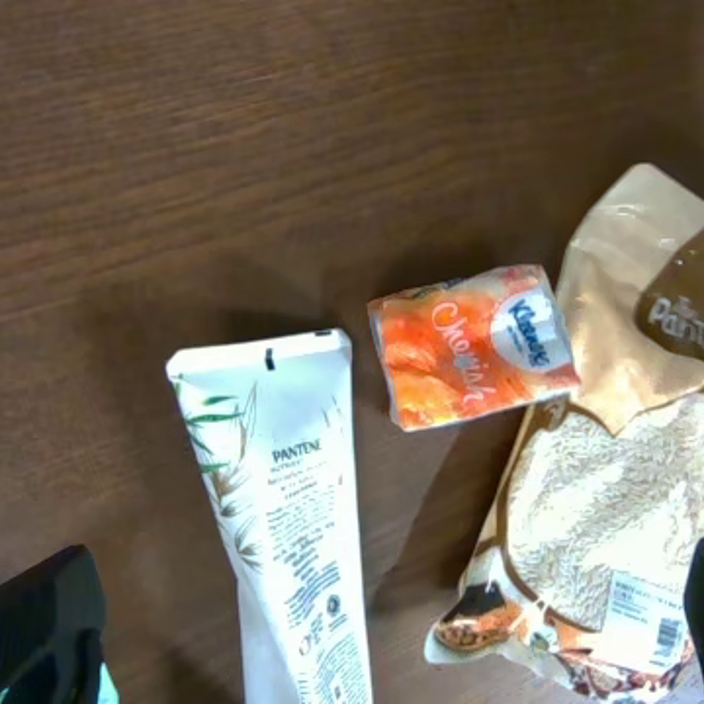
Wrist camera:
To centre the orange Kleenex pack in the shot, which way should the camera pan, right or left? right
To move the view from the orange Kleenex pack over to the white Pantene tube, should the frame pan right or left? left
